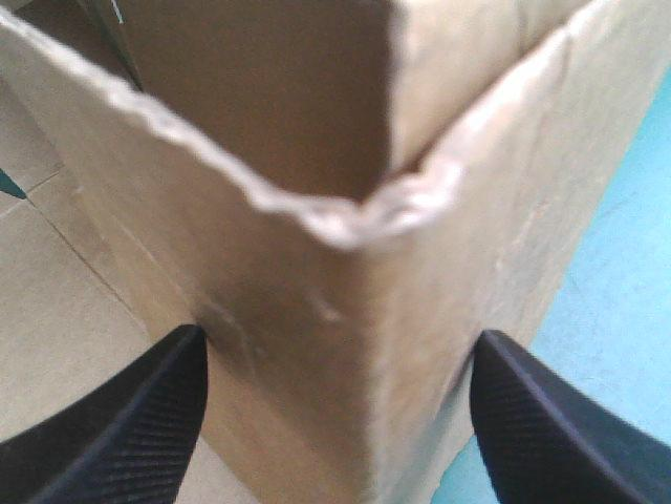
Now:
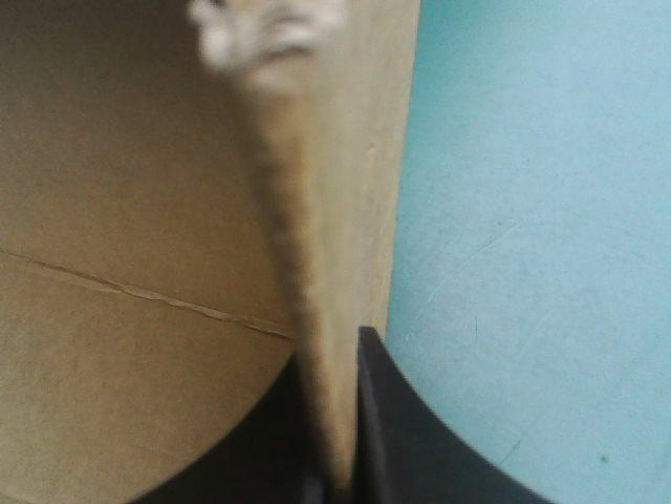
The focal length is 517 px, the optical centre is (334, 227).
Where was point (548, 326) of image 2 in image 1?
out of view
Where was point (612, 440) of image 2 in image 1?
out of view
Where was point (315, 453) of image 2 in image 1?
on the gripper
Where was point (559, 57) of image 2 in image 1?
out of view
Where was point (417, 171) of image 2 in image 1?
[658, 234]
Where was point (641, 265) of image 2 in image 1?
out of view
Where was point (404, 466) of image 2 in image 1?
on the gripper
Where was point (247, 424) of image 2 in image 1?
on the gripper
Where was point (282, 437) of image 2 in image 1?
on the gripper
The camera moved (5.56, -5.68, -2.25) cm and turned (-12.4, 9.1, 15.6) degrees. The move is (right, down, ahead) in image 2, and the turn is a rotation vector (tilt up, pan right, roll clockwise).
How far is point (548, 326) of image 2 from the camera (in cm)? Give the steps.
In image 1: out of view, so can't triangulate
Depth by eye ≈ 24.9 cm
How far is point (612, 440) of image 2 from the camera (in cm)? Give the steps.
In image 1: out of view, so can't triangulate
Depth by eye ≈ 23.2 cm
